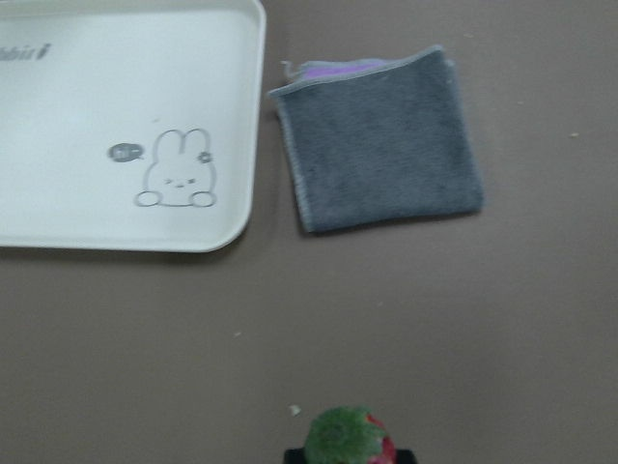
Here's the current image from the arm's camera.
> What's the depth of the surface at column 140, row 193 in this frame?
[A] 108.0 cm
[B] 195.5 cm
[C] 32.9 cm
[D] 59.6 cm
[C] 32.9 cm
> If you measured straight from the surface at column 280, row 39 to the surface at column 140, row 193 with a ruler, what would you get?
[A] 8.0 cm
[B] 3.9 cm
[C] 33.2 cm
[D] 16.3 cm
[D] 16.3 cm
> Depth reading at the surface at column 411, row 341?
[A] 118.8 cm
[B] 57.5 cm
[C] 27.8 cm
[C] 27.8 cm
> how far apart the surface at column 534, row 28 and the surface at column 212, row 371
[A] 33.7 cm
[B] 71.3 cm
[A] 33.7 cm
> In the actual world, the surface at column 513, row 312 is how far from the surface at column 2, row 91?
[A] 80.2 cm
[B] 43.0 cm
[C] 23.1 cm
[B] 43.0 cm
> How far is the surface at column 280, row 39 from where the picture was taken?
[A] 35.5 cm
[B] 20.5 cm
[A] 35.5 cm
